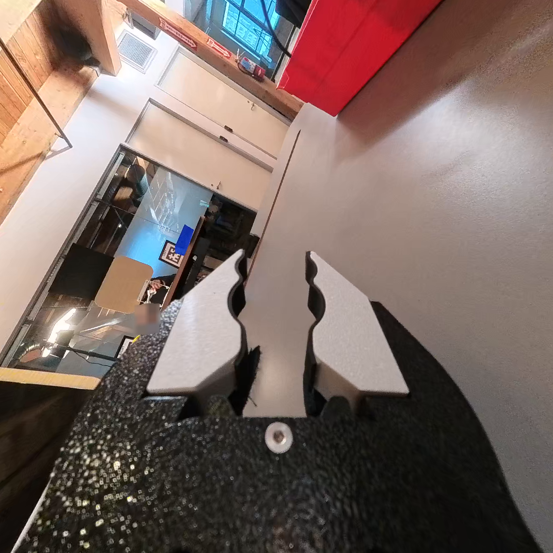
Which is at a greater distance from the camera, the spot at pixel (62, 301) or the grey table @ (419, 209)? The spot at pixel (62, 301) is deeper.
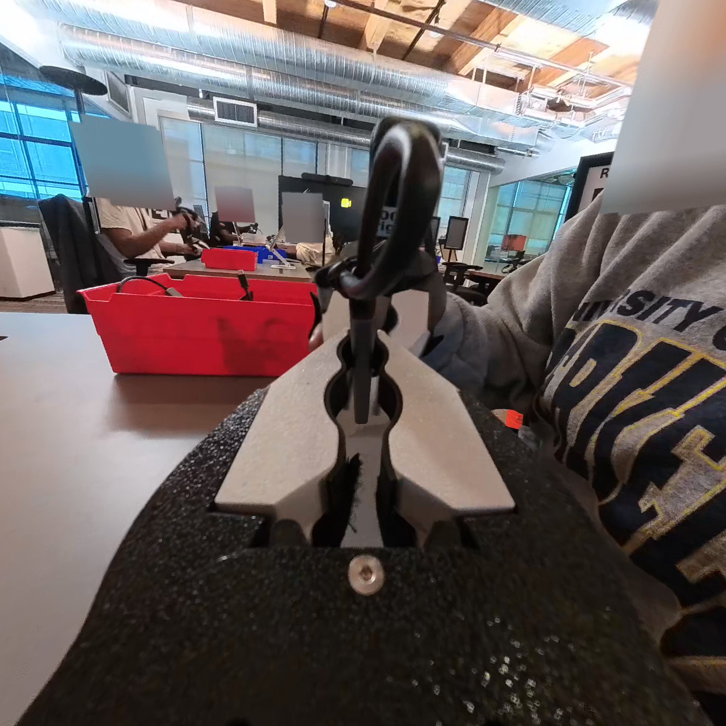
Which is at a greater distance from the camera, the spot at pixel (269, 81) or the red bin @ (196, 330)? The spot at pixel (269, 81) is deeper.
